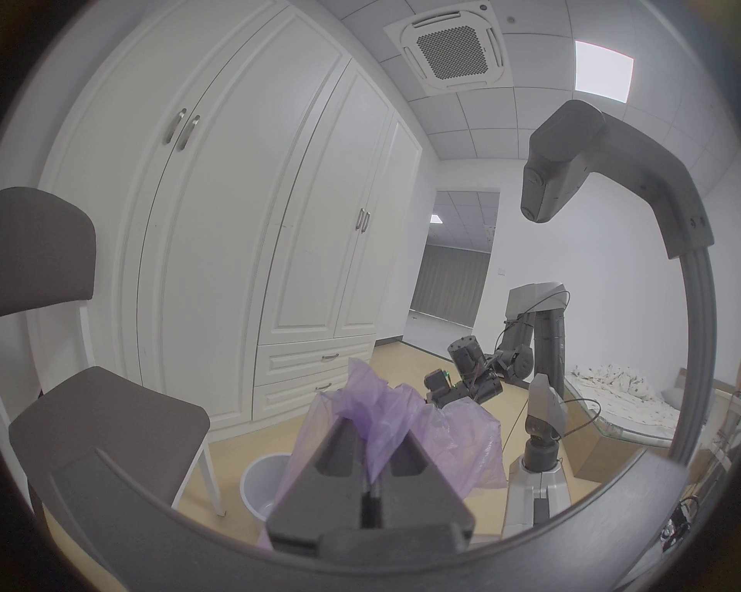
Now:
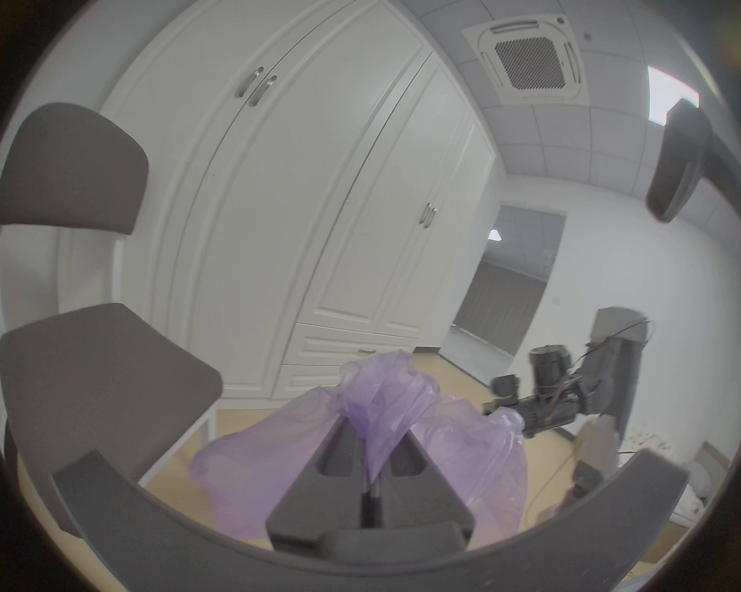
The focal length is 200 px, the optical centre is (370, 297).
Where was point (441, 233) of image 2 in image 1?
[378, 233]
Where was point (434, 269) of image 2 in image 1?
[378, 267]
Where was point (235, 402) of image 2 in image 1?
[221, 433]
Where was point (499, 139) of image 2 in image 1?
[427, 129]
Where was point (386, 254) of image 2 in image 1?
[329, 264]
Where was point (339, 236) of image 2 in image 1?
[282, 257]
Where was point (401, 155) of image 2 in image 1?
[328, 169]
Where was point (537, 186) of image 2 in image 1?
[469, 168]
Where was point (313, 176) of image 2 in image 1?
[247, 206]
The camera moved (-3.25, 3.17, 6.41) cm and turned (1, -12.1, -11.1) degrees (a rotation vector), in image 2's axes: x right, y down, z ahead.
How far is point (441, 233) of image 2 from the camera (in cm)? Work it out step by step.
In image 1: (378, 233)
Lens distortion: small
Without the rotation = (378, 233) rotated by (-1, 12.1, 11.1) degrees = (433, 241)
Parallax in x = 433 - 441 = -8 px, too small to triangulate
Depth ≈ 96.8 cm
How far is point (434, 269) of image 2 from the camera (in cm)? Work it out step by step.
In image 1: (378, 267)
Lens distortion: small
Without the rotation = (378, 267) rotated by (-1, 12.1, 11.1) degrees = (427, 276)
Parallax in x = 427 - 434 = -7 px, too small to triangulate
Depth ≈ 104.5 cm
